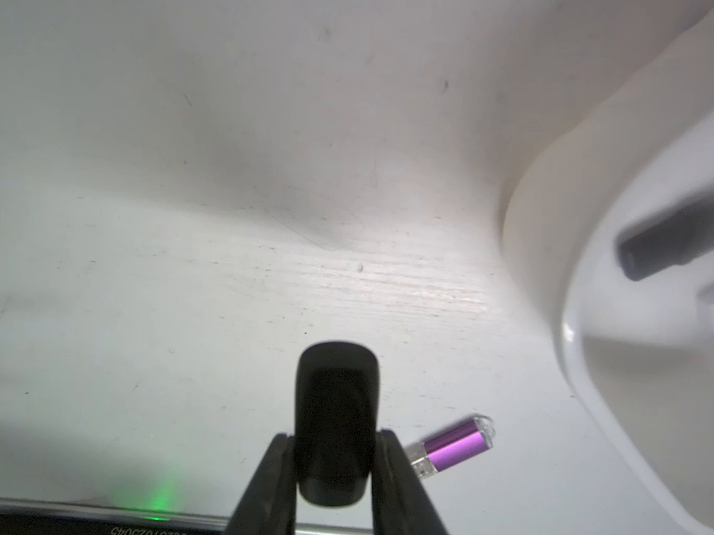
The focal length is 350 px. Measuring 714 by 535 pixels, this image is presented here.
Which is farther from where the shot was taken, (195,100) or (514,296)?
(514,296)

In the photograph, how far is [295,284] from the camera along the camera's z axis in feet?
0.517

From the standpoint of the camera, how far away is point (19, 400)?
0.568ft

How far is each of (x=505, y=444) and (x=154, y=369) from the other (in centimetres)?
19.3

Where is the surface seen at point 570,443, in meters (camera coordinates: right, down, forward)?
(0.120, 0.092, 0.209)

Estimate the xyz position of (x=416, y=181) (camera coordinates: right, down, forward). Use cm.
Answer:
(2.4, -3.3, 14.3)

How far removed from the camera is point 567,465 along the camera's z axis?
0.217 m

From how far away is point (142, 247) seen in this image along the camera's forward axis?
0.146m

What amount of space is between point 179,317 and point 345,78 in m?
0.122

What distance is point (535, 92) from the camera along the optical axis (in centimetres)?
13.3

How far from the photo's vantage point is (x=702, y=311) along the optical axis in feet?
0.582

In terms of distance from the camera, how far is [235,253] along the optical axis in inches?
5.90

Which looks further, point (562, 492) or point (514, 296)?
point (562, 492)

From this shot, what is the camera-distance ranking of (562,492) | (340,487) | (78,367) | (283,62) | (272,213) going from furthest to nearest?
(562,492) > (78,367) > (272,213) > (283,62) > (340,487)

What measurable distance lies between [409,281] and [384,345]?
3.4 centimetres

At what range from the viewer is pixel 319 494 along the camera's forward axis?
0.292 ft

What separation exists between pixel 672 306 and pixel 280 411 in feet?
0.648

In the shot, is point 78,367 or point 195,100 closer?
point 195,100

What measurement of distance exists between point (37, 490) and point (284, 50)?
263 mm

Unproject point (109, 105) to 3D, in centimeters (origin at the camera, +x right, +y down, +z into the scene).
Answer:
(-9.3, -5.7, 12.3)

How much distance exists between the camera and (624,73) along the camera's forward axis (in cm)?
13.2

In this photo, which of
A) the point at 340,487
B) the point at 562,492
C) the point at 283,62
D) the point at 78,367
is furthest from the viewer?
the point at 562,492

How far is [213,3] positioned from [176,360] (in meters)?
0.145
